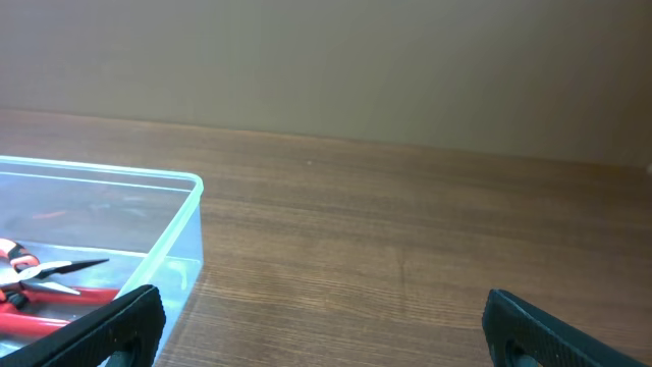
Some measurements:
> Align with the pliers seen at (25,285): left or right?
left
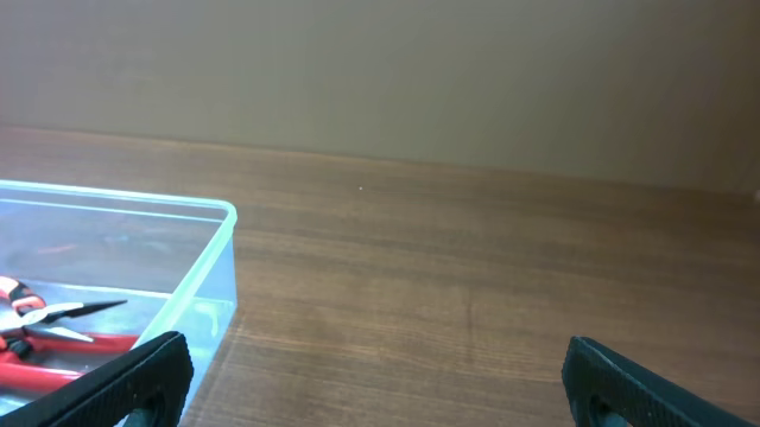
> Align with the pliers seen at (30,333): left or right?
left
